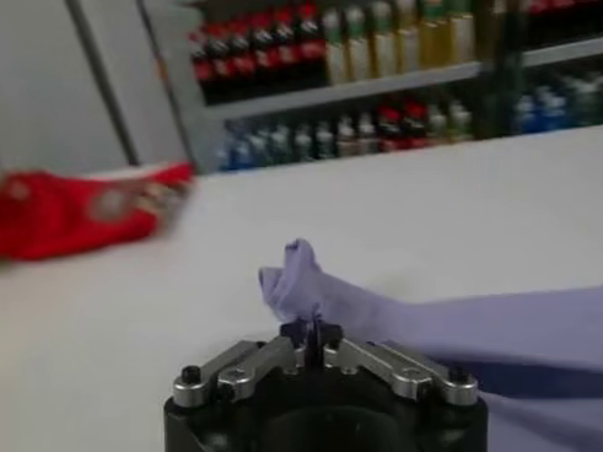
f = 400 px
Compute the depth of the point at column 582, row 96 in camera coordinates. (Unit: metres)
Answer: I'd say 1.203 metres.
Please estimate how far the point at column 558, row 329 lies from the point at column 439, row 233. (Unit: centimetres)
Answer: Best guess: 13.5 centimetres.
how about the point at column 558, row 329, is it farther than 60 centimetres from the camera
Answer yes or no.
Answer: no
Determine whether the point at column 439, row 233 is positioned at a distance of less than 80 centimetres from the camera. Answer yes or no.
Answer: yes
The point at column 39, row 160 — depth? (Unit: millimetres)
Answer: Depth: 2007 millimetres.
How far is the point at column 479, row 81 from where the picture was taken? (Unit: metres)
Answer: I'd say 1.198 metres.
